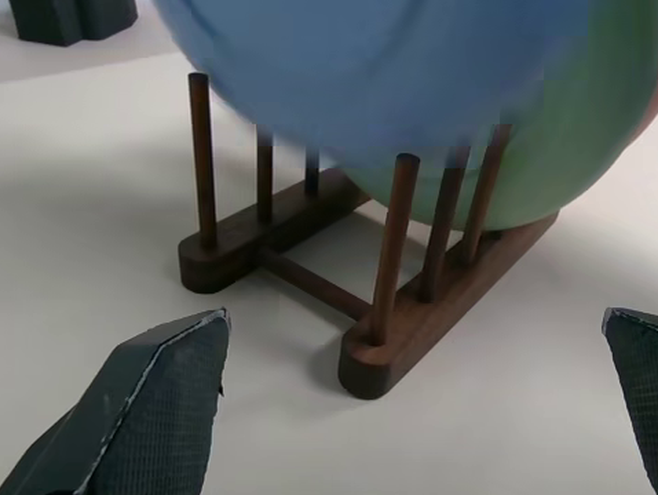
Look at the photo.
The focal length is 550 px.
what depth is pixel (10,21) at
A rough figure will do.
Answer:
23 inches
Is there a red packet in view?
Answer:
No
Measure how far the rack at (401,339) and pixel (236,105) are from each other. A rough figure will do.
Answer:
4 inches
